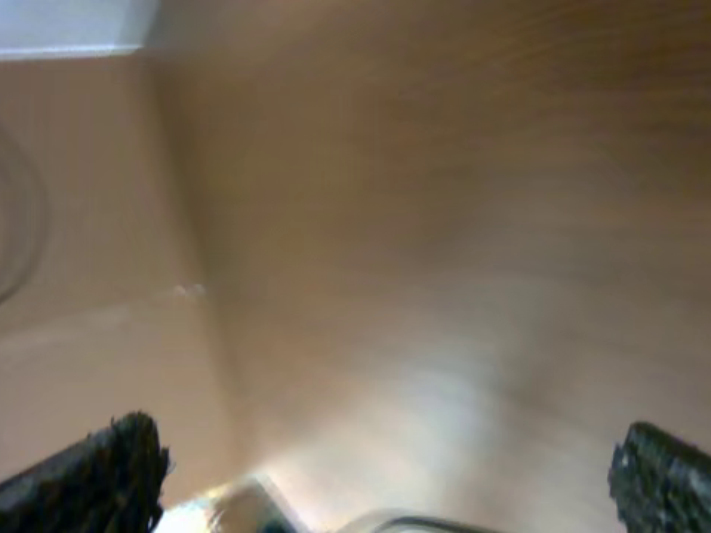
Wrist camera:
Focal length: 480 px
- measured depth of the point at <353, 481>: 536 millimeters
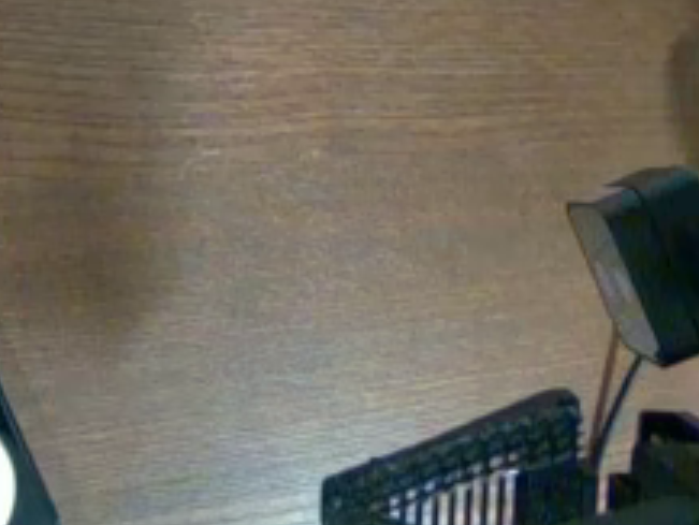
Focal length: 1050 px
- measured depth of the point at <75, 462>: 370 millimeters
